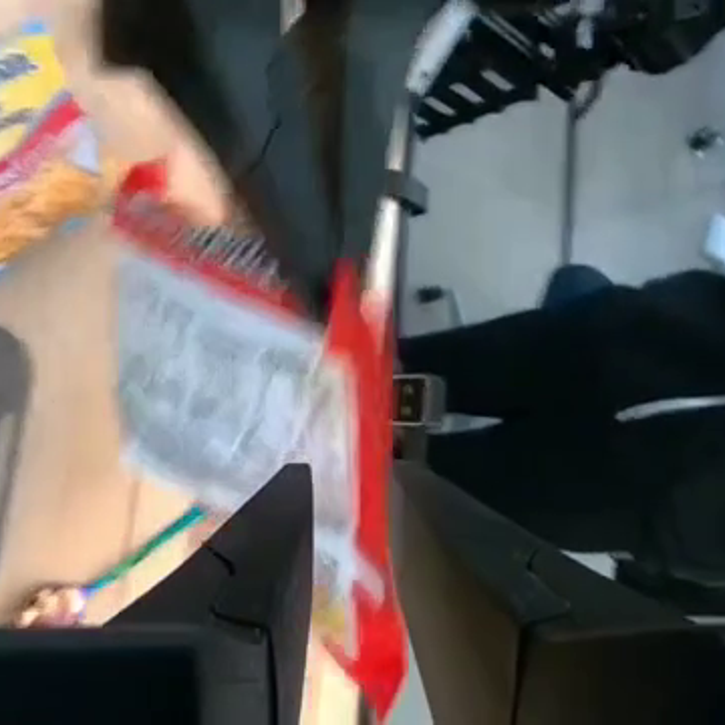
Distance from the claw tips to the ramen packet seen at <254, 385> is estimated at 44 millimetres.
